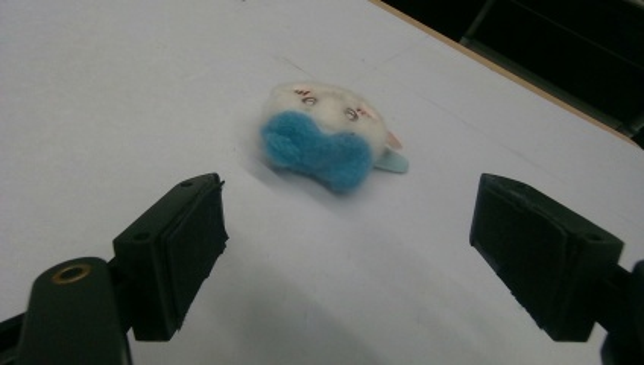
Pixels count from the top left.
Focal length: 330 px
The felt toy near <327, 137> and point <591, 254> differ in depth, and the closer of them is point <591, 254>.
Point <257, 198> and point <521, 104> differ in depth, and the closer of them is point <257, 198>.
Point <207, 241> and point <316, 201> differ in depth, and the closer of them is point <207, 241>.
